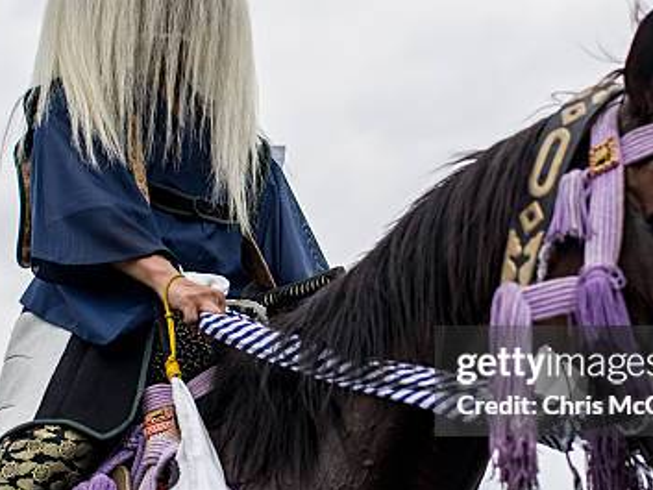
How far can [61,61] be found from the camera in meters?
5.70

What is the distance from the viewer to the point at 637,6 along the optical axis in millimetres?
5020

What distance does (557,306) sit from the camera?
4352 mm

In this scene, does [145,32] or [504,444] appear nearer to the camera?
[504,444]

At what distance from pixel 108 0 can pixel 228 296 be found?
1.13 meters

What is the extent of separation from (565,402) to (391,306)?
2.20 feet

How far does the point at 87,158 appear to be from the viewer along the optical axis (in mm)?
5400

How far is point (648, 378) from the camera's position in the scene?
13.9 ft

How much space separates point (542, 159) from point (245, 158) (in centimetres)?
147

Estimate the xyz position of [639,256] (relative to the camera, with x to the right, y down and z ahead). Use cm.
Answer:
(83, 3, 432)

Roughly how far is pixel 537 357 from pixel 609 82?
2.94ft

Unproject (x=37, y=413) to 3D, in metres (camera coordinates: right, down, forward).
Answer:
(-0.95, 0.56, 5.39)

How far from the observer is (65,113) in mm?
5581

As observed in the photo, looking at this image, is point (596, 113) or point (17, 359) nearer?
point (596, 113)

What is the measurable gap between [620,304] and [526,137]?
71 cm

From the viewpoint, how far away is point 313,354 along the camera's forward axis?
497cm

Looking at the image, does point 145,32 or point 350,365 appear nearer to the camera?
point 350,365

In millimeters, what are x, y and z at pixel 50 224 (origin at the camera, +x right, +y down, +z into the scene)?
(-905, -67, 5360)

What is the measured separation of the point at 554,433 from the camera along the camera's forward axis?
454 cm

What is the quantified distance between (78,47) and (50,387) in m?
1.19

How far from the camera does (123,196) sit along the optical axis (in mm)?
5371
